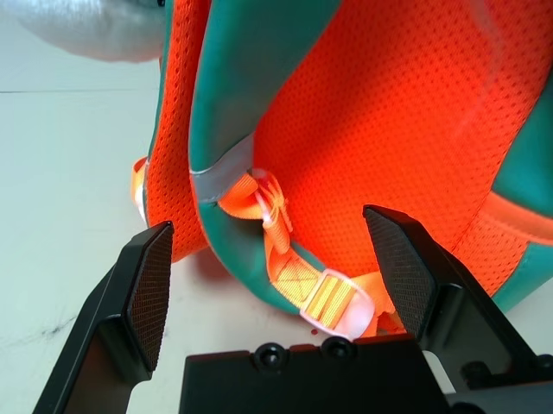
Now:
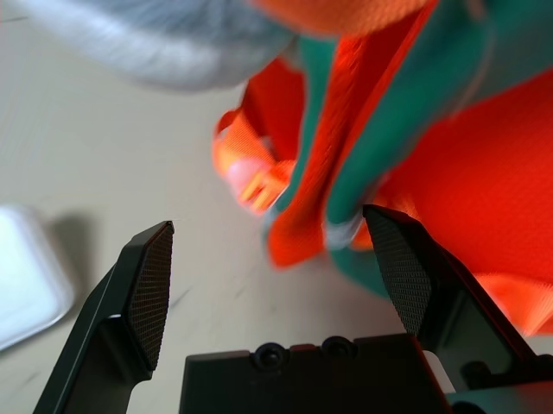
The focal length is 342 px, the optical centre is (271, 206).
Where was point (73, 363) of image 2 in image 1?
on the gripper
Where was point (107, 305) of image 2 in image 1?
on the gripper
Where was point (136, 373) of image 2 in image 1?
on the gripper
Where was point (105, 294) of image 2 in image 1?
on the gripper
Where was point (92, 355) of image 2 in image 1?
on the gripper
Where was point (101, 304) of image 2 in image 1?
on the gripper
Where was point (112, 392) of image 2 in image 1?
on the gripper
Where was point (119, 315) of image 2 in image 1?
on the gripper
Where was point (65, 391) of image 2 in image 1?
on the gripper
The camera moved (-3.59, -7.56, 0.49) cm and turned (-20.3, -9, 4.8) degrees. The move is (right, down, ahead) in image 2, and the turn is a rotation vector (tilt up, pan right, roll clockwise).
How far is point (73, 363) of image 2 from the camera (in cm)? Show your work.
In image 1: it moves with the camera, so can't triangulate
Estimated depth ≈ 6.9 cm
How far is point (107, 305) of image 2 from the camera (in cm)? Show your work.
In image 1: it moves with the camera, so can't triangulate
Estimated depth ≈ 8.2 cm
